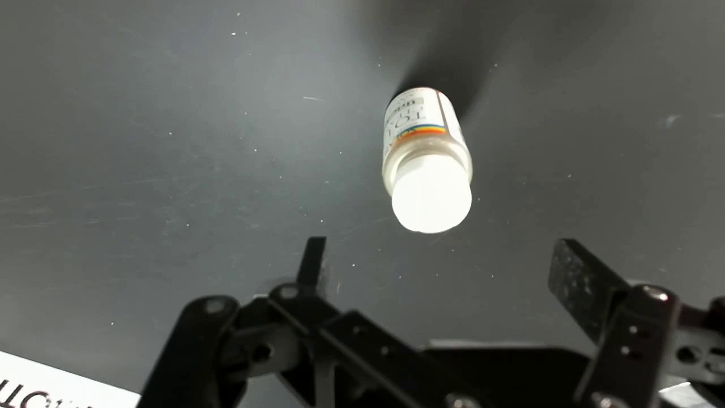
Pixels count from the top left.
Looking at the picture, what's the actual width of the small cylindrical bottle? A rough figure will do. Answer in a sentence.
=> In reality, the small cylindrical bottle is 5 centimeters wide.
